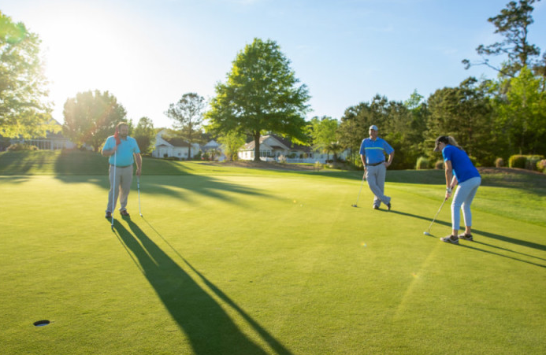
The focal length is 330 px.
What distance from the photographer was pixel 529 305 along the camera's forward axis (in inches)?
152

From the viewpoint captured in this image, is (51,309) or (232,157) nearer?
(51,309)

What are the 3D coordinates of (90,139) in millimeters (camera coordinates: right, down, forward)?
(-37457, -7714, 68071)

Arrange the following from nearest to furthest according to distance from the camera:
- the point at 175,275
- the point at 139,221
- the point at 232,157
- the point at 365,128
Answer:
the point at 175,275 → the point at 139,221 → the point at 365,128 → the point at 232,157

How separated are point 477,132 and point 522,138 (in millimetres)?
9915

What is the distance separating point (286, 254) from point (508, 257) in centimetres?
394

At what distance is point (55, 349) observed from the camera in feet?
8.81

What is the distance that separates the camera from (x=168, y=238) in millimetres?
6424

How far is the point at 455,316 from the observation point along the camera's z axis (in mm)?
3511

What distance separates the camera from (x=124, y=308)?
3410mm

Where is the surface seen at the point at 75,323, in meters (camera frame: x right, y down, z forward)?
(-1.87, 1.38, 3.09)

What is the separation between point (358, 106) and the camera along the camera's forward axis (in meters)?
68.3

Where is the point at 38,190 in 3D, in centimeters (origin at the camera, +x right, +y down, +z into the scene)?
(-943, 54, 1326)

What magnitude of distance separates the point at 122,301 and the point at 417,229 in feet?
21.7

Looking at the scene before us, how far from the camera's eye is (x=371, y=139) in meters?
10.5

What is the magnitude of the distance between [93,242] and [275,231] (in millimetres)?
3457

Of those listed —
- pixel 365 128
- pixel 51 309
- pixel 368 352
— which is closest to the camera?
pixel 368 352

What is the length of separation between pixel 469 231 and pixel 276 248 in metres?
4.37

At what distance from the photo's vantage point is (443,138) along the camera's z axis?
713cm

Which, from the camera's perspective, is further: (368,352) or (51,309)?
(51,309)

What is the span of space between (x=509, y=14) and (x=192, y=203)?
58.1 m

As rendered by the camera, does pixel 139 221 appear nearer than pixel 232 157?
Yes

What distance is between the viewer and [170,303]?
358cm
